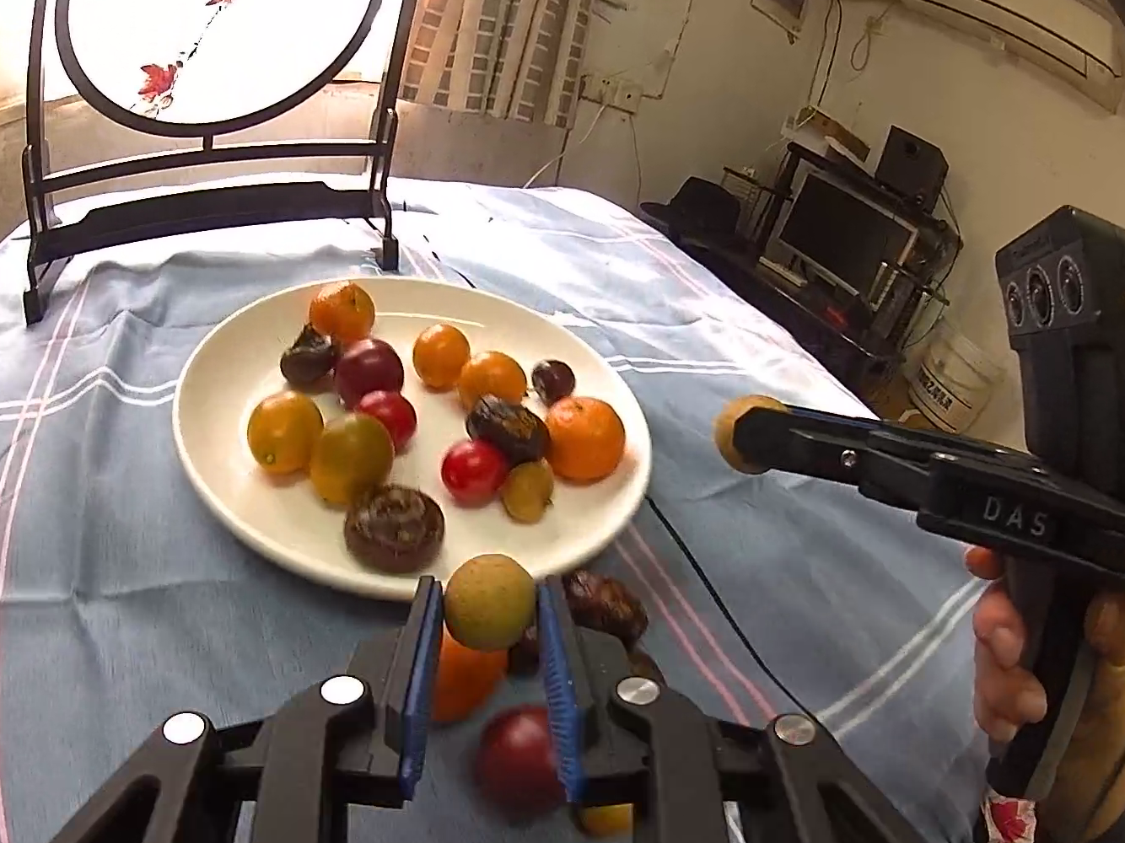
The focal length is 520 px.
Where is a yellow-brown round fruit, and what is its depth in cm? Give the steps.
Position in the image: (488, 602)
Edges: (490, 554), (490, 653)
Size in pixels = 653 - 554 = 99 px
Physical size ≈ 2.4 cm
Distance from the camera = focal length × physical size / size in pixels = 520 × 2.4 / 99 = 12.6 cm
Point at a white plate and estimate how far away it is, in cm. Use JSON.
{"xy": [214, 451], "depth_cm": 22.6}
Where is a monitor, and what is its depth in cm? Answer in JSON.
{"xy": [831, 222], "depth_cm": 120.9}
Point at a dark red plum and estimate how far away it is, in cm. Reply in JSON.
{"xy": [518, 759], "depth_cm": 14.4}
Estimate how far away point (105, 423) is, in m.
0.230
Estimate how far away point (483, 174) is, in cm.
115.6
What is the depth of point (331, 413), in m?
0.279
